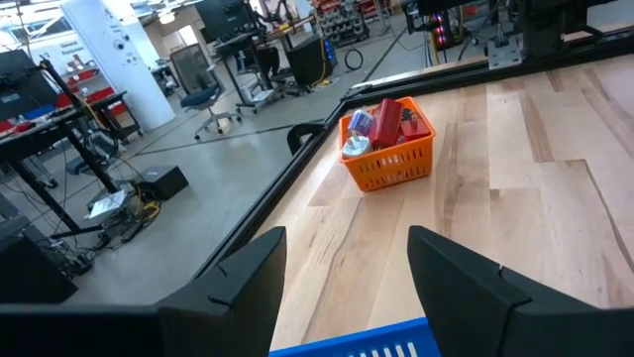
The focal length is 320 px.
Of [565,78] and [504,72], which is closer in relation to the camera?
[565,78]

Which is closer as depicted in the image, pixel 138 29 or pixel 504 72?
pixel 504 72

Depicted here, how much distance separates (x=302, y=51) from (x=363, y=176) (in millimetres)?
3888

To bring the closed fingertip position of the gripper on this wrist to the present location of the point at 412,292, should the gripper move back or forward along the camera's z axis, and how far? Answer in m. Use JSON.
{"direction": "forward", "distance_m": 0.155}

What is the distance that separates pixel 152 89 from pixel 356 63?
321.0 centimetres

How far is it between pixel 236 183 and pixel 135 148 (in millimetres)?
3089

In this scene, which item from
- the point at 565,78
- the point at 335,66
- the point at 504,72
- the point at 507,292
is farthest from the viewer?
the point at 335,66

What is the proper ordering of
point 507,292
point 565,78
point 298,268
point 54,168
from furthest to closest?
point 54,168 → point 565,78 → point 298,268 → point 507,292

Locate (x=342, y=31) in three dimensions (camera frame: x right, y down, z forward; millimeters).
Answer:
(351, -2365, 5044)

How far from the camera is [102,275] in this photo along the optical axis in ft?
7.278

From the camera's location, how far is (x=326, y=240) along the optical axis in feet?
1.178

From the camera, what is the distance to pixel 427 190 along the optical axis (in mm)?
371

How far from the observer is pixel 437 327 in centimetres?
8.6

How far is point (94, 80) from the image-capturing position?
4.885m

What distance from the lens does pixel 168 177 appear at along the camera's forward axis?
301.6cm

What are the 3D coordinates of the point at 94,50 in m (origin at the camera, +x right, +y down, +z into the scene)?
(-3.249, -1.891, 4.578)

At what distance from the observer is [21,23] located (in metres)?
3.955

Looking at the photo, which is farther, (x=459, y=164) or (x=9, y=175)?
(x=9, y=175)

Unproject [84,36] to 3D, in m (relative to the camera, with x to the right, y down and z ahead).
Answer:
(-3.316, -2.045, 4.475)

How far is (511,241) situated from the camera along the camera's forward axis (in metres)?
0.272

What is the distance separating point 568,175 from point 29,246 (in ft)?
8.782

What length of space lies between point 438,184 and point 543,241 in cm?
12.9

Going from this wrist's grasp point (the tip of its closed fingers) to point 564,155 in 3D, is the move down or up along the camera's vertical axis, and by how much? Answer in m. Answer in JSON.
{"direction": "up", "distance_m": 0.047}

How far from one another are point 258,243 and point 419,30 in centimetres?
109.0

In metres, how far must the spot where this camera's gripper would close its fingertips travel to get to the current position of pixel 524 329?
0.061

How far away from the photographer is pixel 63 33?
4.569 meters

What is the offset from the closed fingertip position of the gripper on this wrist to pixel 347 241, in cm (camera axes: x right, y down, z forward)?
(1.9, 4.6, 23.7)
